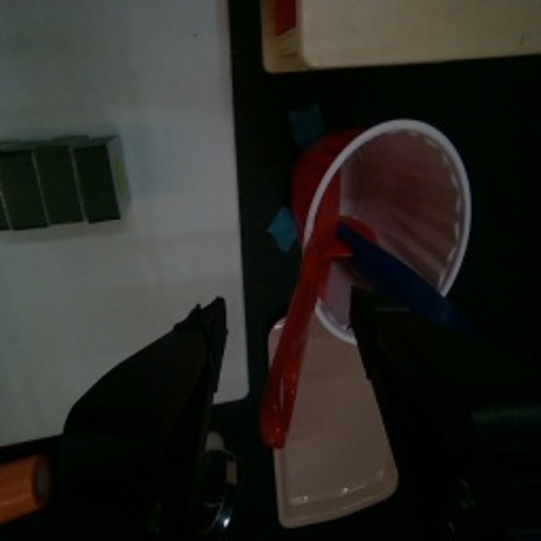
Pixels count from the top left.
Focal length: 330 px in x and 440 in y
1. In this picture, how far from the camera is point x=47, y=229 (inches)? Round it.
approximately 10in
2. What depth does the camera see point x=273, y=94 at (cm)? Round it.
approximately 26cm
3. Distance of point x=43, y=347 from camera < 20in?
yes
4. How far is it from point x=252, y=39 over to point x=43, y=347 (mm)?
approximately 260mm
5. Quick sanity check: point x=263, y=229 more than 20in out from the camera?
no
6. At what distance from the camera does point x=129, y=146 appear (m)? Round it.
approximately 0.25m
